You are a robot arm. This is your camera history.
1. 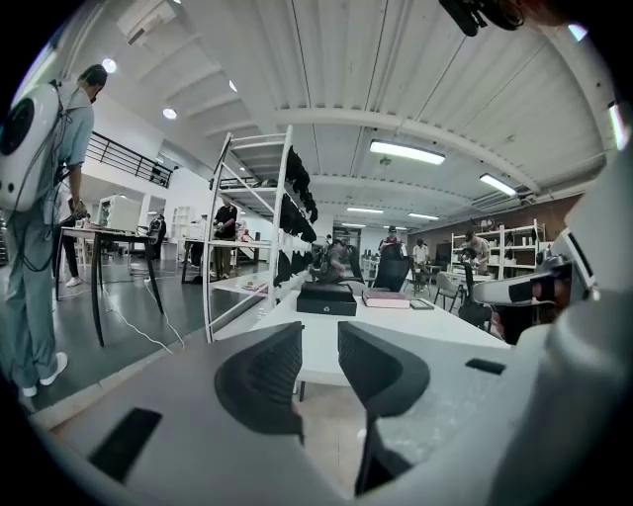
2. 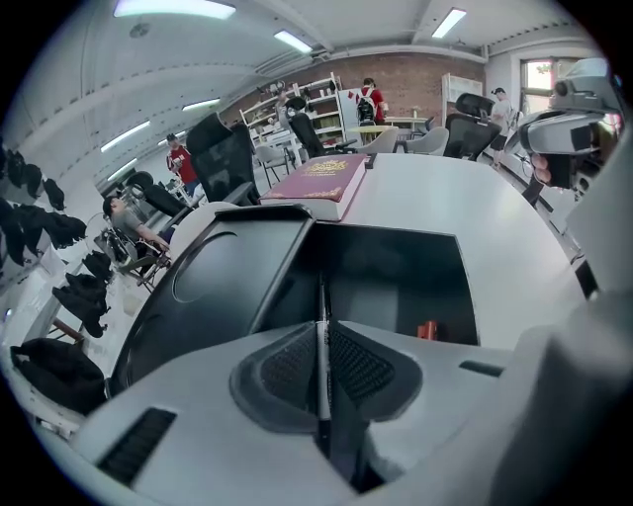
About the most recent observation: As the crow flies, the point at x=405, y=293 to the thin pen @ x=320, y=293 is 0.3 feet.
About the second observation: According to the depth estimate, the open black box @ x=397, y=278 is 0.4 feet from the camera.
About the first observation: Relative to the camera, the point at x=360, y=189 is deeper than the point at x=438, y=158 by 7.1 feet.
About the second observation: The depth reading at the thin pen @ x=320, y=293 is 0.4 feet.
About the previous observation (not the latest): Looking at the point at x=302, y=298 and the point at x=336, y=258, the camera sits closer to the point at x=302, y=298.
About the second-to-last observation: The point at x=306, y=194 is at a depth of 5.7 feet.
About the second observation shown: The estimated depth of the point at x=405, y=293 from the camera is 0.4 feet.
